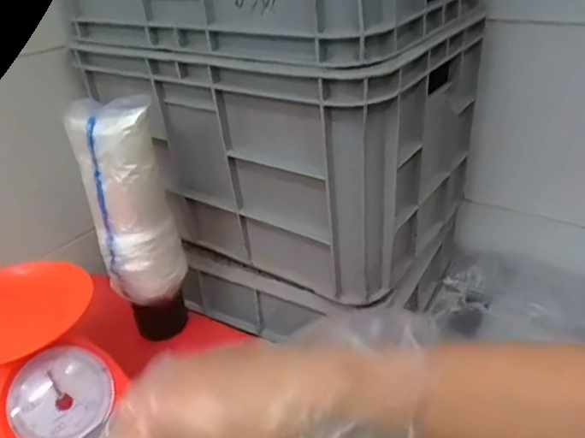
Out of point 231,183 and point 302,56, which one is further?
point 231,183

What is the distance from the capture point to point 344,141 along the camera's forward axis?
0.516 meters

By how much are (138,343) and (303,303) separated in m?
0.234

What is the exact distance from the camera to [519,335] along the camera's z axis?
0.656 m

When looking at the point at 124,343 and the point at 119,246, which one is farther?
the point at 124,343

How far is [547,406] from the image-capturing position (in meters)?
0.275

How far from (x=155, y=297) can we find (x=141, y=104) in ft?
0.806

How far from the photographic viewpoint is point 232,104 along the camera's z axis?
0.583 metres

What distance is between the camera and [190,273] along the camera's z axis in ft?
2.649

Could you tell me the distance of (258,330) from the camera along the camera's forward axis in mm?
742

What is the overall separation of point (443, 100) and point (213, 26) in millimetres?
321

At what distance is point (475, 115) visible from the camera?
2.139 feet

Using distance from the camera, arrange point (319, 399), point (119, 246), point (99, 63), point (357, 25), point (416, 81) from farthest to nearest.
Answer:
point (99, 63) → point (119, 246) → point (416, 81) → point (357, 25) → point (319, 399)

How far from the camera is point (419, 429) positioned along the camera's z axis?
0.270 metres

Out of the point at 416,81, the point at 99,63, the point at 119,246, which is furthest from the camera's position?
the point at 99,63

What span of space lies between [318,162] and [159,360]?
0.368m

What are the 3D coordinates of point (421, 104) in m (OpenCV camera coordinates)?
(0.145, -0.128, 0.565)

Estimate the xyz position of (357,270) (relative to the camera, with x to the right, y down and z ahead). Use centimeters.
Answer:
(7.7, 6.2, 60.2)

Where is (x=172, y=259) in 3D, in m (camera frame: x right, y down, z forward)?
(-0.150, 0.051, 0.626)

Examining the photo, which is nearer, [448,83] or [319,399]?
[319,399]

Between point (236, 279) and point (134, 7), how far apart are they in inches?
15.10

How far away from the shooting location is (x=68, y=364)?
558mm

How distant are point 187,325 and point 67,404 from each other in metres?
0.198
